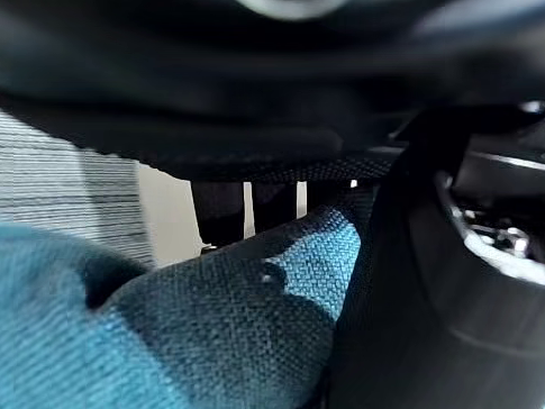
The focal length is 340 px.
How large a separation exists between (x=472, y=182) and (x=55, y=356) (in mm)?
100

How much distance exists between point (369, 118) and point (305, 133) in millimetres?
12

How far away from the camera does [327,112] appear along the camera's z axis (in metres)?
0.06

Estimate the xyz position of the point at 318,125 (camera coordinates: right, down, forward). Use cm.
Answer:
(0.9, -1.5, 6.4)

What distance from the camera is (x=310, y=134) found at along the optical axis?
2.58 inches

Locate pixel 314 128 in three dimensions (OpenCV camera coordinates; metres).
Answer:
(0.008, -0.014, 0.064)

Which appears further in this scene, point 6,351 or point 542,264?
point 6,351

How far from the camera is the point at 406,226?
6.5 cm

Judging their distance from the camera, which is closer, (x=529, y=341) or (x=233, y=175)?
(x=529, y=341)

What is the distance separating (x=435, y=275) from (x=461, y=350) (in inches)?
0.64

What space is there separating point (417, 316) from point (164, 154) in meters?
0.06

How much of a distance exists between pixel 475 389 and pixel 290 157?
0.207 ft

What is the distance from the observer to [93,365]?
0.08m

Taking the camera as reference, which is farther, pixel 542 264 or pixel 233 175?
pixel 233 175

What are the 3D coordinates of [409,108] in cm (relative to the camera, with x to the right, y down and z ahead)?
(2.4, -1.7, 5.8)

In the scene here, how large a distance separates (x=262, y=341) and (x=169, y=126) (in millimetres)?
48

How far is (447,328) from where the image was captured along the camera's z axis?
0.200 ft

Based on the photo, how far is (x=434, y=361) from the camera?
2.59 inches

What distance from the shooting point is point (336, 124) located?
0.206 ft

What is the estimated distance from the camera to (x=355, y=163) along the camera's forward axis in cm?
7.9

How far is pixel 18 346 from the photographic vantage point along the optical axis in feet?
0.28
